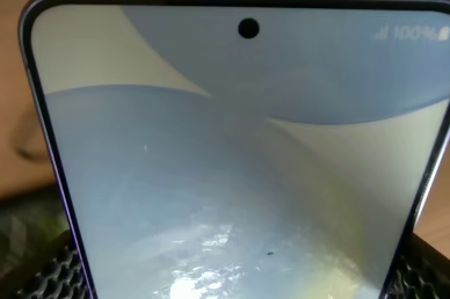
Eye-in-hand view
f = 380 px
[request] Is the phone @ (247, 104) at a distance of less than 0.03 meters from the tips of the gripper fingers? Return a boolean.
[reply] False
